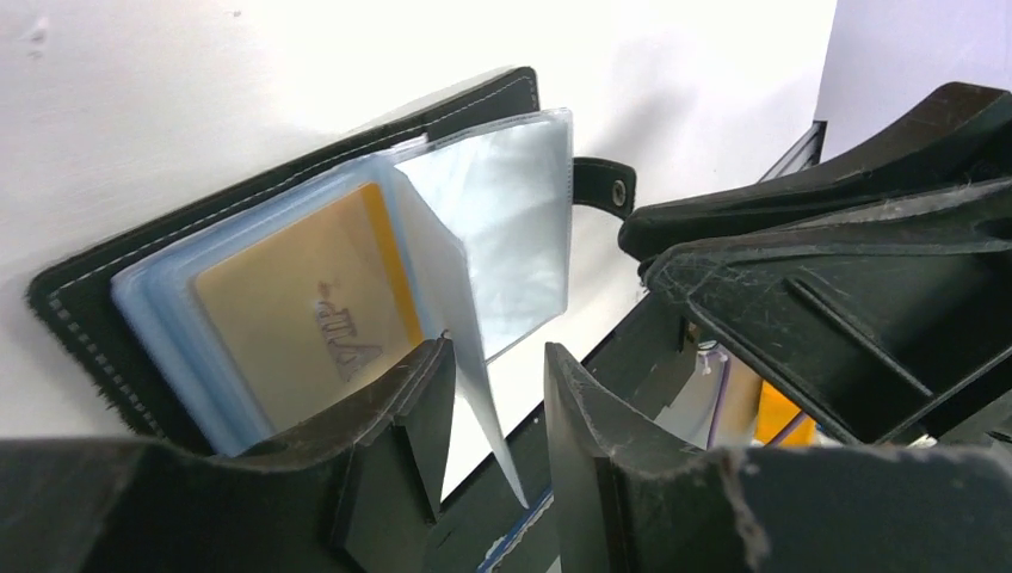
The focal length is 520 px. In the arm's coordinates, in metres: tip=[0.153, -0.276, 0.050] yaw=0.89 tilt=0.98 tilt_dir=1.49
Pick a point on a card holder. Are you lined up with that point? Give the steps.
Card holder: at (72, 305)
Where the gripper would land if lowered straight down: (473, 340)
Offset right in the picture ≈ -0.082 m
Offset up in the picture ≈ 0.033 m
Picture right, in the arm's axes = (cos(yaw), sin(yaw)) = (cos(0.89), sin(0.89)) = (0.629, 0.777)
Picture up, in the arm's axes = (-sin(yaw), cos(yaw)) = (-0.777, 0.629)
Move = offset right × picture right + offset up × picture up = -0.082 × (0.629, 0.777) + 0.033 × (-0.777, 0.629) = (-0.077, -0.043) m
New position = tip + move = (0.153, -0.276) + (-0.077, -0.043) = (0.076, -0.319) m
Distance to move = √((-0.077)² + (-0.043)²) = 0.088 m
Lined up (within 0.02 m)? 0.088 ≥ 0.02, so no
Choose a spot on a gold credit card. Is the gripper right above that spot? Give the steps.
Gold credit card: at (307, 303)
Where the gripper would land if lowered straight down: (473, 340)
Offset right in the picture ≈ -0.036 m
Offset up in the picture ≈ 0.018 m
Picture right, in the arm's axes = (cos(yaw), sin(yaw)) = (cos(0.89), sin(0.89)) = (0.629, 0.777)
Picture up, in the arm's axes = (-sin(yaw), cos(yaw)) = (-0.777, 0.629)
Move = offset right × picture right + offset up × picture up = -0.036 × (0.629, 0.777) + 0.018 × (-0.777, 0.629) = (-0.037, -0.017) m
New position = tip + move = (0.153, -0.276) + (-0.037, -0.017) = (0.116, -0.293) m
Distance to move = √((-0.037)² + (-0.017)²) = 0.041 m
Lined up (within 0.02 m)? 0.041 ≥ 0.02, so no
